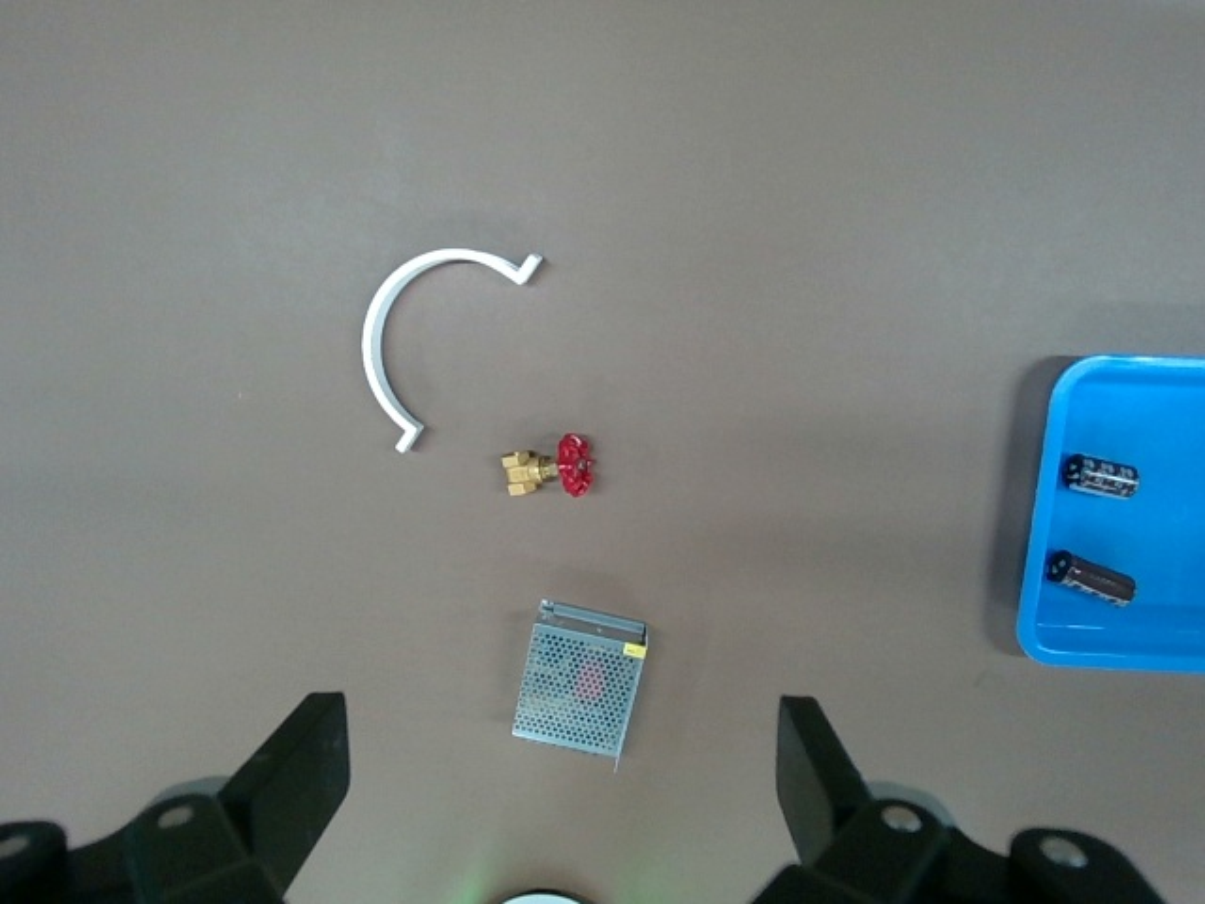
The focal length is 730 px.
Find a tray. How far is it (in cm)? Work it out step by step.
Location: (1130, 398)
Edges: (1109, 356), (1109, 667)
Size in pixels = 667 - 356 = 311 px
Actual size ≈ 26.4 cm
Distance from the camera = focal length * actual size / size in pixels = 730 * 26.4 / 311 = 62.0 cm
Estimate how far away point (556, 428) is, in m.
0.629
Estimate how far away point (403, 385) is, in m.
0.628
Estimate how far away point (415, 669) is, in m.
0.677
